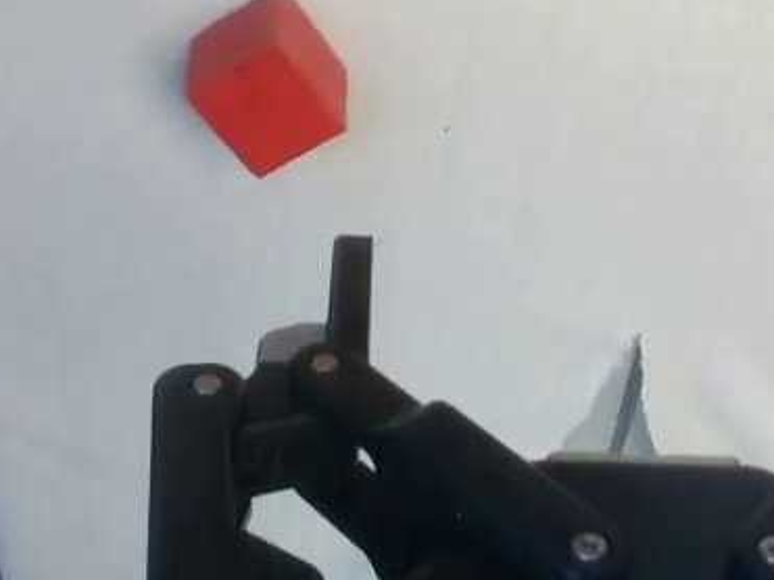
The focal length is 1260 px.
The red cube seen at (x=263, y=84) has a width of 0.064 m.
